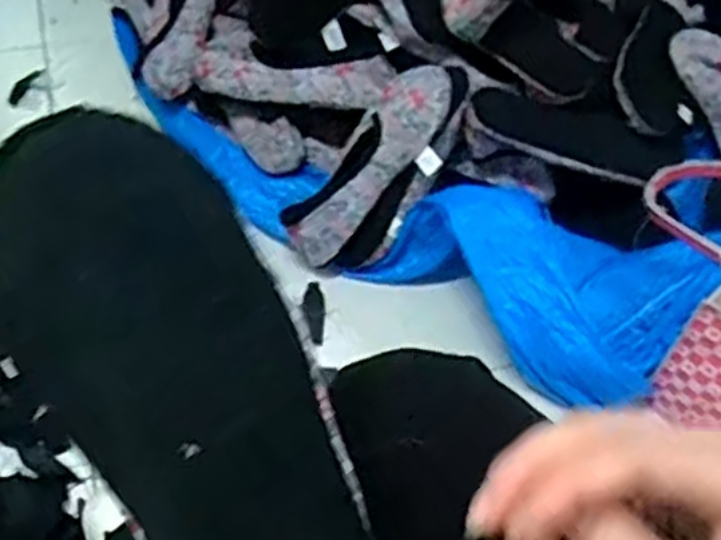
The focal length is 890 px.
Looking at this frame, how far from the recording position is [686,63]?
1129 mm

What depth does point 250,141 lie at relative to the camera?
107.7 cm

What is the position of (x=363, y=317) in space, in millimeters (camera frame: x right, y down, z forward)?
(3, 54, 1009)

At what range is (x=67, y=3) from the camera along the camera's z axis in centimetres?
134.4

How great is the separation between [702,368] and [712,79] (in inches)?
17.07

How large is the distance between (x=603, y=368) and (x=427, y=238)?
241mm

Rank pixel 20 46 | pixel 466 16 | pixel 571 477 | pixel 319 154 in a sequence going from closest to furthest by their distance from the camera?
pixel 571 477, pixel 466 16, pixel 319 154, pixel 20 46

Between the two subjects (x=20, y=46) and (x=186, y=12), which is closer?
(x=186, y=12)

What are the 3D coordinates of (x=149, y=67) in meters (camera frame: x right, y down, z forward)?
(-0.263, -0.252, 1.106)

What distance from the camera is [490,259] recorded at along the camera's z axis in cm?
91.8

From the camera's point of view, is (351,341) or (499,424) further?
(351,341)

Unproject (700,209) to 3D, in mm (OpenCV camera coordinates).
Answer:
(431, -77, 1117)

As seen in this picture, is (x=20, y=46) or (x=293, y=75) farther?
(x=20, y=46)

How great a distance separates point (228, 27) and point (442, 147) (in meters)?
0.339

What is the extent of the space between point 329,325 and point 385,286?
7.9cm

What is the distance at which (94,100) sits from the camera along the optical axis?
3.985ft

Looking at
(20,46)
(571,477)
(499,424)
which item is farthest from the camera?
(20,46)

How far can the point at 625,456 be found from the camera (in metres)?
0.274

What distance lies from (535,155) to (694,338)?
28.7 centimetres

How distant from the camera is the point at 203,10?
1.145m

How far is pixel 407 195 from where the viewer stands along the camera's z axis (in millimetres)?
1009

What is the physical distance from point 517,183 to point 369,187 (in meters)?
0.198

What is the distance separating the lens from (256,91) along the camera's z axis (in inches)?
41.00
